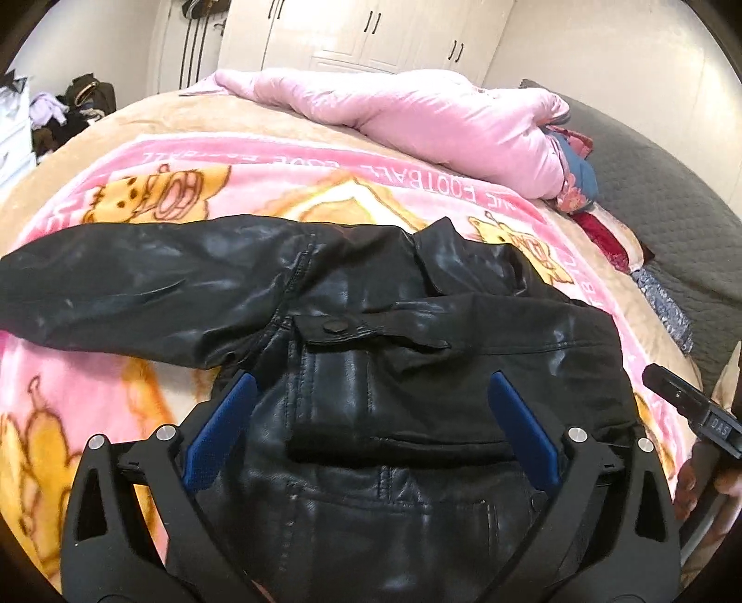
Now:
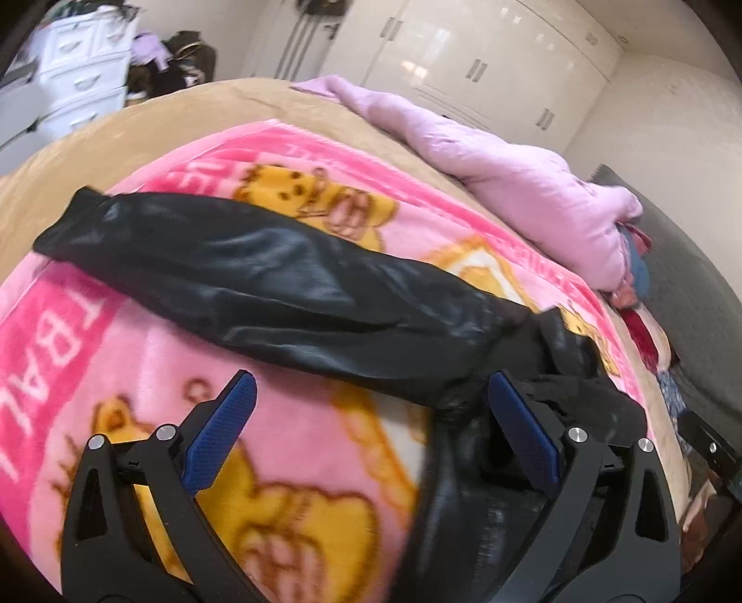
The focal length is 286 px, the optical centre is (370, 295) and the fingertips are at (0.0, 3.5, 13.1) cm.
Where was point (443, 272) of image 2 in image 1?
[256, 217]
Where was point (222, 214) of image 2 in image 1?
[60, 241]
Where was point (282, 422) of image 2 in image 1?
[85, 399]
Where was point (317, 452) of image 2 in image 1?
[105, 424]
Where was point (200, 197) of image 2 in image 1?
[55, 233]
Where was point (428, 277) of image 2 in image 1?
[236, 228]
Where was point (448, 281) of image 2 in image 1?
[261, 225]
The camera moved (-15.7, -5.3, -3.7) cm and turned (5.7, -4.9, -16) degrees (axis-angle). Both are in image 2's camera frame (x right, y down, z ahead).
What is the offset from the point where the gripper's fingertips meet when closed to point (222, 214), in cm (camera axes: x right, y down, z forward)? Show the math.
In image 1: (60, 241)
Lens distortion: too large to triangulate
Estimated depth ≈ 23.5 cm
Right of the camera ≈ -13.9 cm
Down from the camera ≈ -7.6 cm
Offset = (right, down, depth) - fingertips = (-13.9, -7.6, 23.5) - (0.0, 3.5, 13.1) = (-13.9, -11.1, 10.4) cm
Would the fingertips close on that exact spot? no
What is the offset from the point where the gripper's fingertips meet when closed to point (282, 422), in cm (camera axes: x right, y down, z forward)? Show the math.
In image 1: (85, 399)
Lens distortion: too large to triangulate
Estimated depth ≈ 16.6 cm
Right of the camera ≈ -5.7 cm
Down from the camera ≈ 8.2 cm
Offset = (right, down, depth) - fingertips = (-5.7, 8.2, 16.6) - (0.0, 3.5, 13.1) = (-5.7, 4.7, 3.5) cm
Would the fingertips close on that exact spot? no
